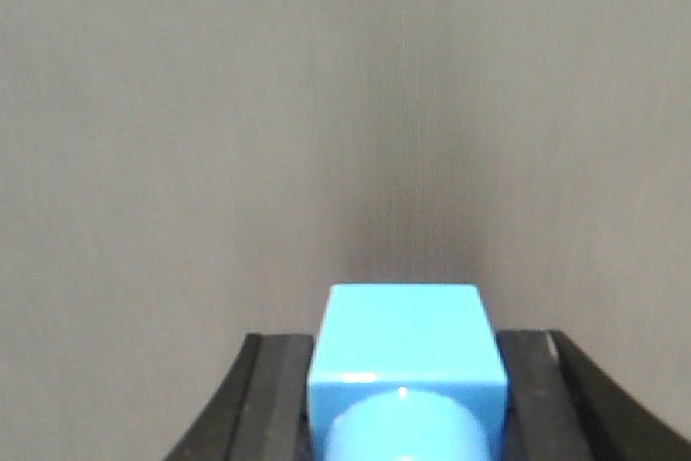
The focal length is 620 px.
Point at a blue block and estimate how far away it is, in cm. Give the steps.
Pixel: (408, 385)
Edge pixels: (309, 408), (504, 408)
Size in pixels = 504 - 309 = 195 px
Actual size: about 2.7 cm
Depth = focal length * actual size / size in pixels = 620 * 2.7 / 195 = 8.6 cm
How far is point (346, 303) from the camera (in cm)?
10.5
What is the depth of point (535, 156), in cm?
28.8
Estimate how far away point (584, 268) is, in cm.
28.0
